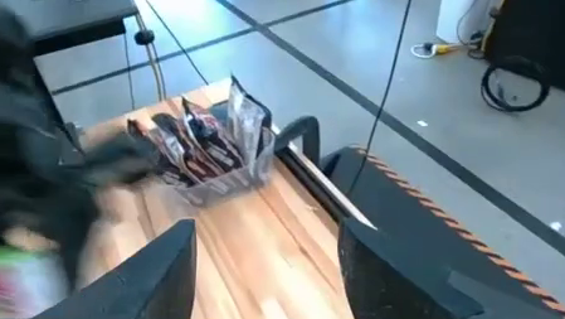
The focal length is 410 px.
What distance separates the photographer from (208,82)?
8.165ft

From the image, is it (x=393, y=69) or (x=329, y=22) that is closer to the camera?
(x=393, y=69)

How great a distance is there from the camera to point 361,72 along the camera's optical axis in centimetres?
246.7

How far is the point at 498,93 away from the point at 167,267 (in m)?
2.391

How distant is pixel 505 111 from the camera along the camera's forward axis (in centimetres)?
210.9

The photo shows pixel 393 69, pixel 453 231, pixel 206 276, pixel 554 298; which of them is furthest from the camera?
pixel 393 69

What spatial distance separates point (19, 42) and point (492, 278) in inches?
59.67

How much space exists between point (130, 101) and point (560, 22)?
7.116ft

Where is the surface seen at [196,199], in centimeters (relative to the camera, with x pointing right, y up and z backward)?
(-13.0, -6.0, -60.1)

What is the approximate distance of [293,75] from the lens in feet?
8.181

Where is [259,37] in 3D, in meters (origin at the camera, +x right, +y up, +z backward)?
(-0.170, 0.862, -2.900)

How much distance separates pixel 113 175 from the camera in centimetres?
26.0

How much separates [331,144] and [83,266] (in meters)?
1.794

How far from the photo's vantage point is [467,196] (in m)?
1.720

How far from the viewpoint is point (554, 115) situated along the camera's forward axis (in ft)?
6.799

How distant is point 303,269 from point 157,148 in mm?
256

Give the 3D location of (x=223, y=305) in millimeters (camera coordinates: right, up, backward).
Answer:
(-75, -182, -500)

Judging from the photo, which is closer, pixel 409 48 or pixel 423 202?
pixel 423 202

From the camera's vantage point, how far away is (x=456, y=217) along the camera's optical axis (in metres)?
1.641

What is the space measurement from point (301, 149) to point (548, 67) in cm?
194.3

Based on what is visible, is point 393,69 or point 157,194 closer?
point 157,194

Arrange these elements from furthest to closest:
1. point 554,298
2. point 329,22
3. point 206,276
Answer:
point 329,22 → point 554,298 → point 206,276

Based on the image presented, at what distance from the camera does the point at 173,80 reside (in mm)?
2533
